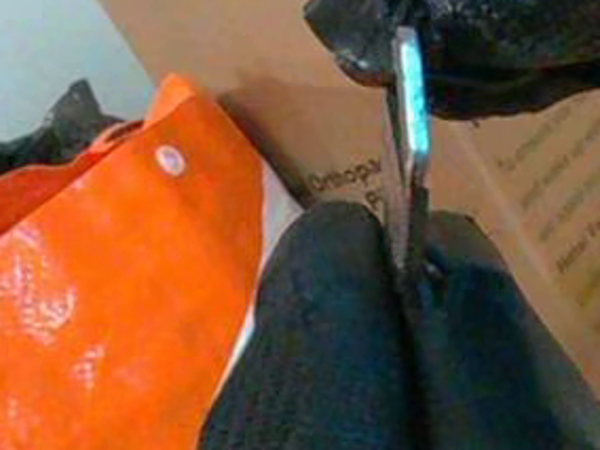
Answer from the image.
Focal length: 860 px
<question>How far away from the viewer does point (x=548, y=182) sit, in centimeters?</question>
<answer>32.7 cm.</answer>
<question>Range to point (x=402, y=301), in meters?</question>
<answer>0.078 m.</answer>
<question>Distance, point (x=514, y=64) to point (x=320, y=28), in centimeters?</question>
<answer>2.2 cm.</answer>
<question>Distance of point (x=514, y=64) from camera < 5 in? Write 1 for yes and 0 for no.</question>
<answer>1</answer>
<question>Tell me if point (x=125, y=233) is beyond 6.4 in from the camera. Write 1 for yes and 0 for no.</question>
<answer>1</answer>
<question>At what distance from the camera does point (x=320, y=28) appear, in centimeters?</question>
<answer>8.6 cm.</answer>
